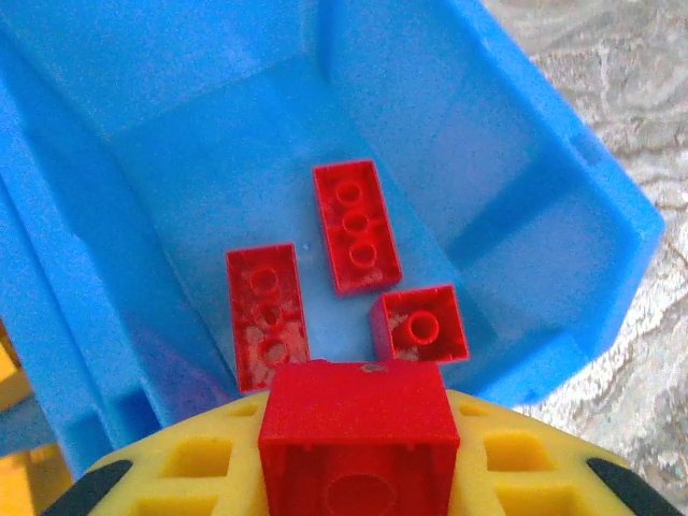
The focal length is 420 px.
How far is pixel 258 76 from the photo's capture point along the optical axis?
243mm

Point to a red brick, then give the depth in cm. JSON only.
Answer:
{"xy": [357, 425], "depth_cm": 6.9}

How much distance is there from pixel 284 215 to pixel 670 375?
0.224 meters

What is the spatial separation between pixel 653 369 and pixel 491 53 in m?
0.194

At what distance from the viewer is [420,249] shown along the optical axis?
8.68 inches

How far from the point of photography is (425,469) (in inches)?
2.70

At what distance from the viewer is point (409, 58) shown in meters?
0.170

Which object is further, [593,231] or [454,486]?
[593,231]

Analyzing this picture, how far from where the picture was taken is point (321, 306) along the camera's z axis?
0.700ft

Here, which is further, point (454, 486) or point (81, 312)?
point (81, 312)

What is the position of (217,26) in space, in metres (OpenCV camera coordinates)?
(-0.065, -0.115, 0.208)

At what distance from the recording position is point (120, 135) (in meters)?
0.227

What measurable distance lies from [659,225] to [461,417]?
8.9 centimetres

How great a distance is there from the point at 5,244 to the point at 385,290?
0.497 ft

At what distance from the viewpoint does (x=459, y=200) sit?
18.7 cm

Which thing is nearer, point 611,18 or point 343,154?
point 343,154

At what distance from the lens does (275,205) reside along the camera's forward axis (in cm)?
22.7

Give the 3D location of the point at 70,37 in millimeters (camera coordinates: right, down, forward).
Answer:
(-118, -94, 176)
